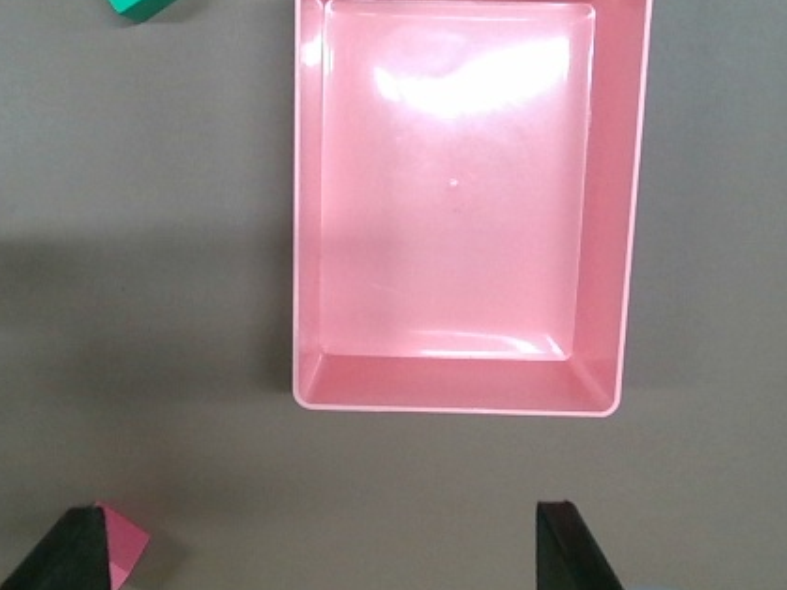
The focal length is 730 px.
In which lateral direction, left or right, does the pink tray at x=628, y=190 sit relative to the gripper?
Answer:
Right
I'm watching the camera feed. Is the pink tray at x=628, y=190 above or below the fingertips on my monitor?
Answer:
Above
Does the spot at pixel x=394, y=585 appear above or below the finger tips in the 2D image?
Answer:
Below
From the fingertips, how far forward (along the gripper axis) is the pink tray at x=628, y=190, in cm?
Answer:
~35.3 cm
